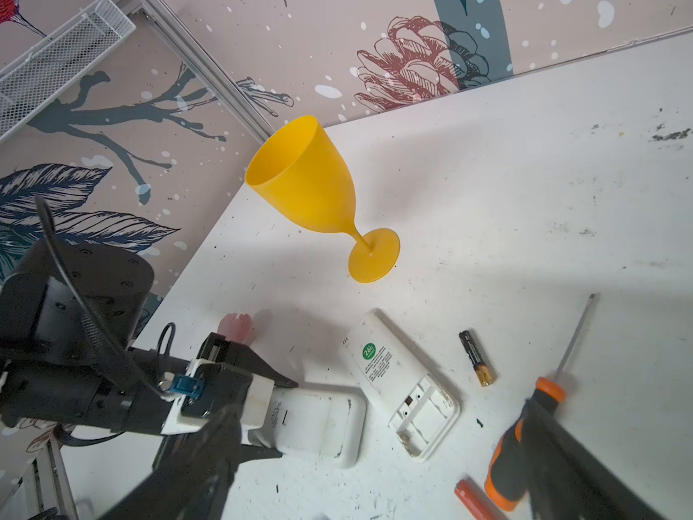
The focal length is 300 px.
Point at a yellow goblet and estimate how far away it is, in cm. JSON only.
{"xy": [312, 187], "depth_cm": 25.9}
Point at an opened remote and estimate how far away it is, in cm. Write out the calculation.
Location: (402, 386)
Endpoints: (350, 330), (442, 438)
Span in pixels = sqrt((442 - 350)**2 + (438 - 330)**2) = 142 px
Actual span ~ 12.5 cm
Distance = focal length * actual span / span in pixels = 300 * 12.5 / 142 = 26.4 cm
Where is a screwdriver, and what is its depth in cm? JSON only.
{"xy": [507, 466], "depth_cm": 18.9}
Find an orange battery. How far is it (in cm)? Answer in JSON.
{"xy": [474, 499], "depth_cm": 20.1}
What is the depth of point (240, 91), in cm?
75.3
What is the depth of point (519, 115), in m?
0.379
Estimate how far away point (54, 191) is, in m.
0.545
